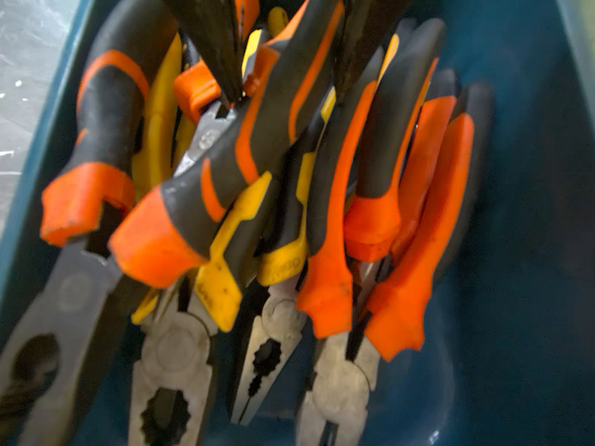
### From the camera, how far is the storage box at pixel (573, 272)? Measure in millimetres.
70 millimetres

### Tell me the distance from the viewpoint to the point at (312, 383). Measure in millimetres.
87 millimetres

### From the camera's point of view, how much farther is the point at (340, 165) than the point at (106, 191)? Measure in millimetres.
24 millimetres

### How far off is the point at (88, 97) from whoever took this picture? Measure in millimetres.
75 millimetres

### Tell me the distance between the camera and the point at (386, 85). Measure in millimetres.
93 millimetres

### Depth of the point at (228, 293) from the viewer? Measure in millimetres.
83 millimetres

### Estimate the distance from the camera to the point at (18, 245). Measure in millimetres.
67 millimetres

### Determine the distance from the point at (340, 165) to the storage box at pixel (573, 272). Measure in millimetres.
71 millimetres

